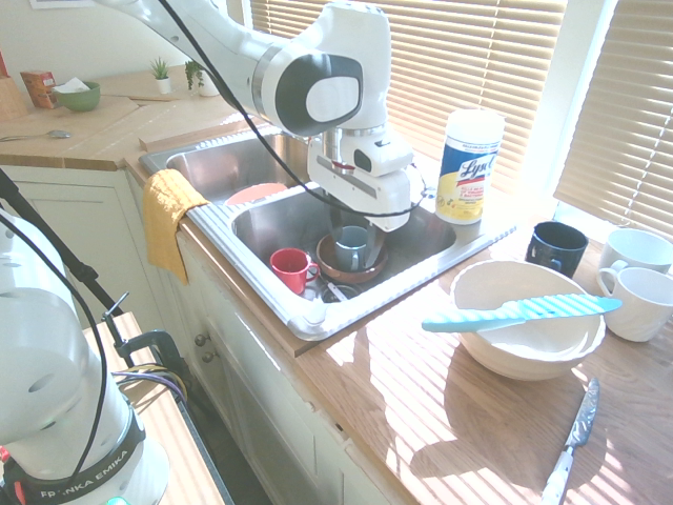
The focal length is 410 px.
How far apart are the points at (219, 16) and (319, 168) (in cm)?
24.6
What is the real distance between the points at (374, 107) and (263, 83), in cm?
14.1
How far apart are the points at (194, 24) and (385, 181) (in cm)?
26.7
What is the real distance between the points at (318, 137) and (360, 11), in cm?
20.1
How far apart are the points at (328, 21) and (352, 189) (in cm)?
21.1
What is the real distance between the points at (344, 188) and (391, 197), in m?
0.100
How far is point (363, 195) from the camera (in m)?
0.557
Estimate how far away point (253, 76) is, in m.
0.441
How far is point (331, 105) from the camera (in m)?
0.438
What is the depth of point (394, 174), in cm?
51.4
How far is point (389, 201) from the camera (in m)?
0.512
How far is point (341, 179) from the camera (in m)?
0.589
